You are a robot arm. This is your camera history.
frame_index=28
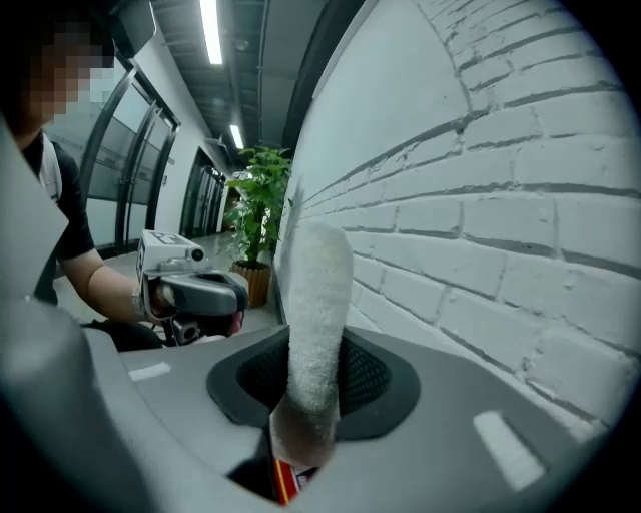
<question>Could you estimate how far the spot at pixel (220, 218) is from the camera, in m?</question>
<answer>In this image, the depth of the spot at pixel (220, 218) is roughly 4.35 meters.</answer>
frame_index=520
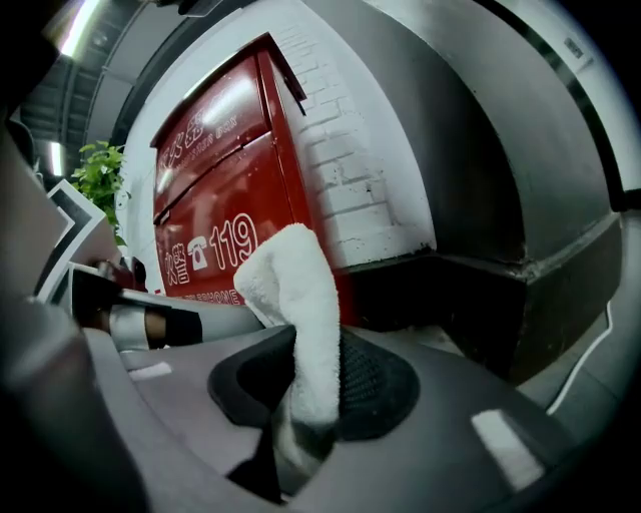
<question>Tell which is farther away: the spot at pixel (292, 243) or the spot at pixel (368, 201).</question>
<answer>Comparing how far the spot at pixel (292, 243) and the spot at pixel (368, 201) are from the camera, the farther is the spot at pixel (368, 201).</answer>
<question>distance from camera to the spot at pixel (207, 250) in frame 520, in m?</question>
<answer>The spot at pixel (207, 250) in frame 520 lies at roughly 0.16 meters from the camera.</answer>
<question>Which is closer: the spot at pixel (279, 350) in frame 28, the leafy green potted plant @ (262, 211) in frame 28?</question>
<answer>From the camera's viewpoint, the closer of the spot at pixel (279, 350) in frame 28 and the leafy green potted plant @ (262, 211) in frame 28 is the spot at pixel (279, 350) in frame 28.</answer>
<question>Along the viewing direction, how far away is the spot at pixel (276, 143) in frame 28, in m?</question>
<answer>The distance between the lens and the spot at pixel (276, 143) in frame 28 is 3.06 meters.</answer>
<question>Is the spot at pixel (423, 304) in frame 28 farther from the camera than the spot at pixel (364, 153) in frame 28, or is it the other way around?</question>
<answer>Ranking the spot at pixel (423, 304) in frame 28 and the spot at pixel (364, 153) in frame 28 by depth, the farther comes out as the spot at pixel (364, 153) in frame 28.</answer>
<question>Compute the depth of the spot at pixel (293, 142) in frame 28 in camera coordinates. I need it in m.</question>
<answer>The camera sees the spot at pixel (293, 142) in frame 28 at a depth of 3.07 meters.</answer>
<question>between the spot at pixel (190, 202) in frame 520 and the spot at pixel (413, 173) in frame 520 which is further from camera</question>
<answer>As for the spot at pixel (190, 202) in frame 520 and the spot at pixel (413, 173) in frame 520, the farther away is the spot at pixel (413, 173) in frame 520.</answer>
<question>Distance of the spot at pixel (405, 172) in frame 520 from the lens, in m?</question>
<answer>The range from the camera to the spot at pixel (405, 172) in frame 520 is 0.30 meters.</answer>
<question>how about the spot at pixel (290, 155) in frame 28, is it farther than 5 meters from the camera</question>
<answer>nope</answer>
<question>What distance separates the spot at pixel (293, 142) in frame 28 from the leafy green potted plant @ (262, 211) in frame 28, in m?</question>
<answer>Measured in 3D, the distance from the spot at pixel (293, 142) in frame 28 to the leafy green potted plant @ (262, 211) in frame 28 is 2.85 meters.</answer>
